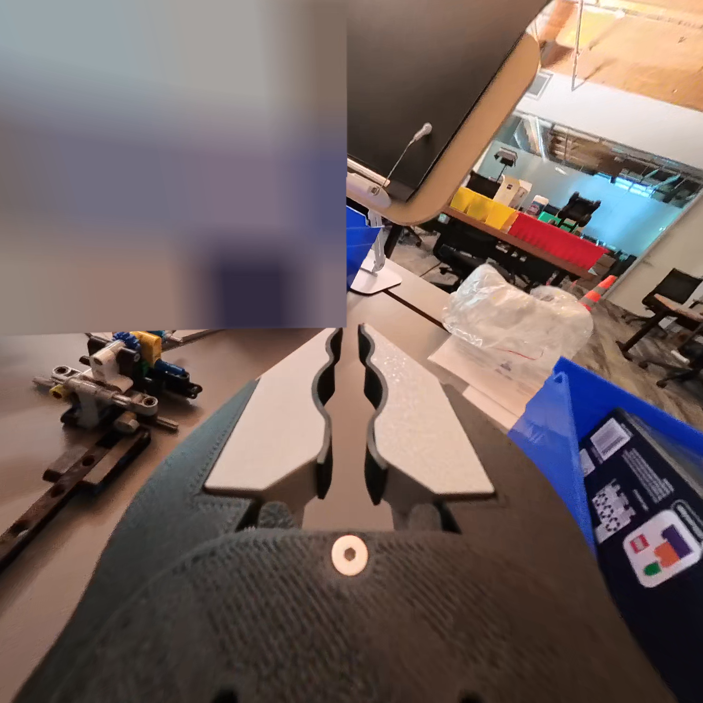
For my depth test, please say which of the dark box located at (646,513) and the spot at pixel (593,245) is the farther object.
The spot at pixel (593,245)
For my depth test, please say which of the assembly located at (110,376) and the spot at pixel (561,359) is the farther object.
The spot at pixel (561,359)
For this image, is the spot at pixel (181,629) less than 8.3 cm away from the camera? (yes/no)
Yes
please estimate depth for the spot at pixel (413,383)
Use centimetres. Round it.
9 cm
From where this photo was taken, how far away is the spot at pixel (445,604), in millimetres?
44 mm
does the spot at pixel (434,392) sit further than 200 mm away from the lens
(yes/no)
No
